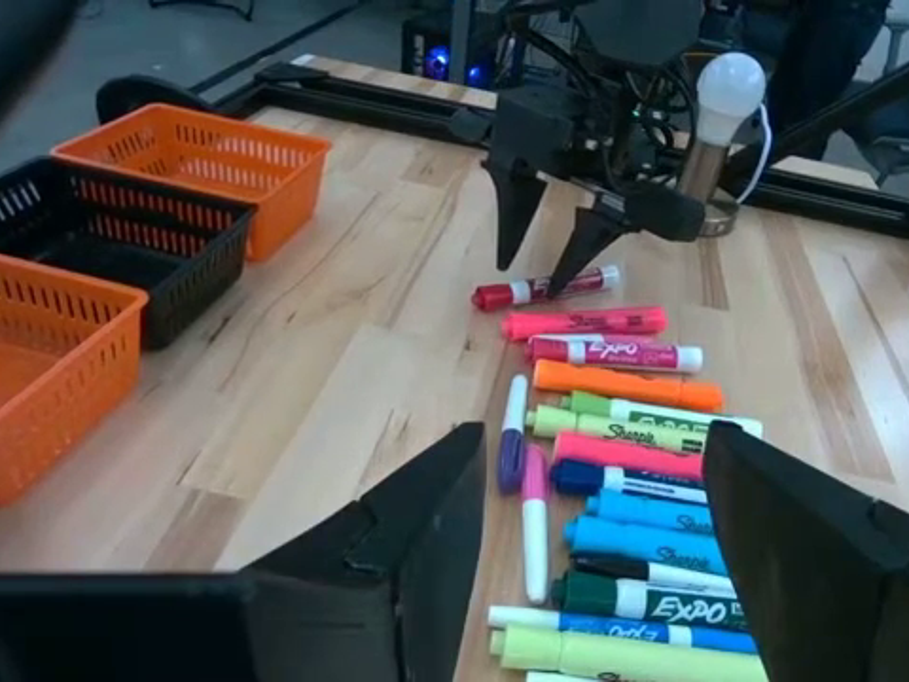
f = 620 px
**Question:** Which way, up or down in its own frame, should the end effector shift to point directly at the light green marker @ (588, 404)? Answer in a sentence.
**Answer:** To aim directly at the light green marker @ (588, 404), the end effector must shift, in its own frame, down.

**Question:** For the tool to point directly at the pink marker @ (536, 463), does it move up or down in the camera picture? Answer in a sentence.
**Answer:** To point straight at the pink marker @ (536, 463), the robot's hand shifts in its camera picture down.

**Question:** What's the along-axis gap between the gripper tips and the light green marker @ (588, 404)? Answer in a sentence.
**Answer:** Measured along the approach axis, the fingertips are short of the light green marker @ (588, 404) by 235 millimetres.

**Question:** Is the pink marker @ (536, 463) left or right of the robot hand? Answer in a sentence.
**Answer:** To line up with the pink marker @ (536, 463), the gripper must shift left.

